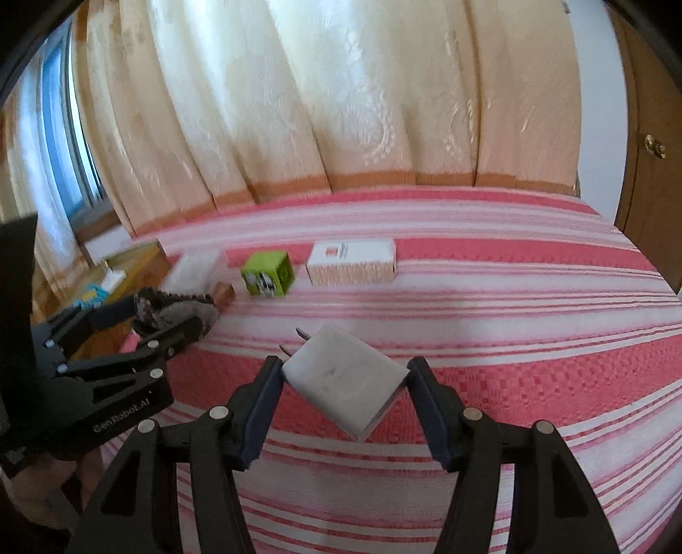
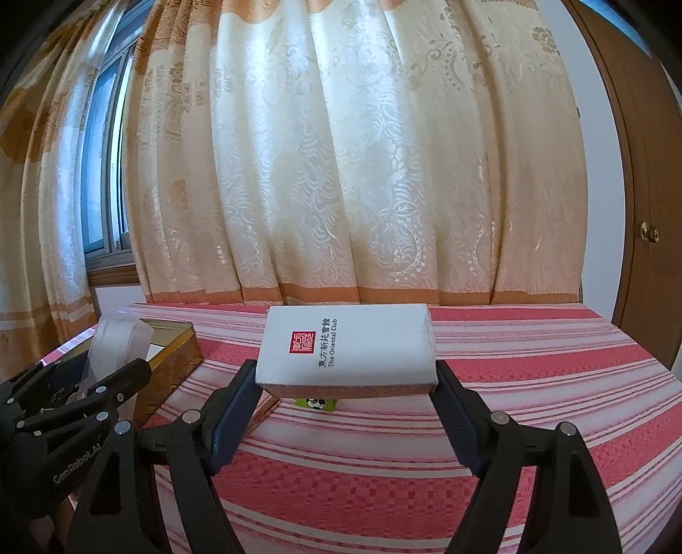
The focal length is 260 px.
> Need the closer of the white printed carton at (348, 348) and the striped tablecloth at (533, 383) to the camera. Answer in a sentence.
That would be the white printed carton.
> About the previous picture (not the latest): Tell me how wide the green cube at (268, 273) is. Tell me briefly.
Just about 5.2 cm.
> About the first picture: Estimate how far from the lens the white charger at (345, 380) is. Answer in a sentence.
It's about 10.5 cm away.
